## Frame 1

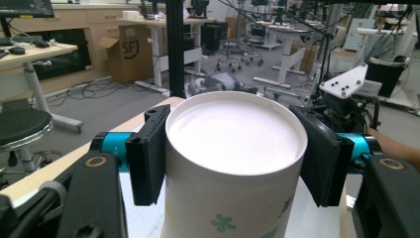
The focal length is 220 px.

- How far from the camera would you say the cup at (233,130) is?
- Around 0.3 ft.
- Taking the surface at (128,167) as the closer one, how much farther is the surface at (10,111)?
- 3.2 ft.
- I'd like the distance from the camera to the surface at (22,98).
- 6.5 ft from the camera.
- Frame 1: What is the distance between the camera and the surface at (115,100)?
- Approximately 7.2 ft.
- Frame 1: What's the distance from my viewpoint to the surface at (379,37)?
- 8.2 ft, roughly.
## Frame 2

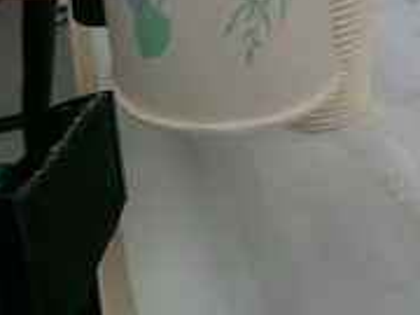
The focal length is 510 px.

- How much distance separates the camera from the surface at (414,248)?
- 0.8 ft or so.
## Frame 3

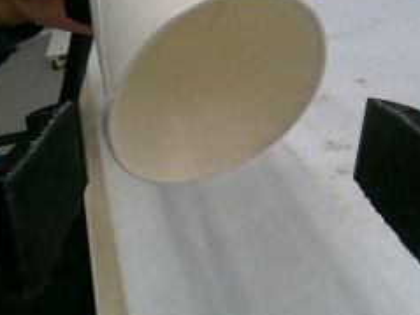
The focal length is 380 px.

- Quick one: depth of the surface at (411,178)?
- Somewhere near 0.3 ft.
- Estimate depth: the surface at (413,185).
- 0.3 ft or so.
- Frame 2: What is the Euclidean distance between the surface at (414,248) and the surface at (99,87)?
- The distance is about 0.9 ft.
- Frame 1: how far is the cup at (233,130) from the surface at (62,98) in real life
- Around 8.5 ft.
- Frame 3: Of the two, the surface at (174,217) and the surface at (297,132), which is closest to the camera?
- The surface at (174,217), I think.
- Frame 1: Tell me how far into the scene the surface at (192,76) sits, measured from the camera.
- Approximately 7.9 ft.
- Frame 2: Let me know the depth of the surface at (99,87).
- Maybe 1.3 ft.
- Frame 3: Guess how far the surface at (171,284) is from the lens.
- Approximately 0.7 ft.
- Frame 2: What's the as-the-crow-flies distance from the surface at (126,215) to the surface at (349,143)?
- Estimated: 0.4 ft.
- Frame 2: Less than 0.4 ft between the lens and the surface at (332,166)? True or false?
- False
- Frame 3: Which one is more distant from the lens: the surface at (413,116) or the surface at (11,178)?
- It's the surface at (413,116).
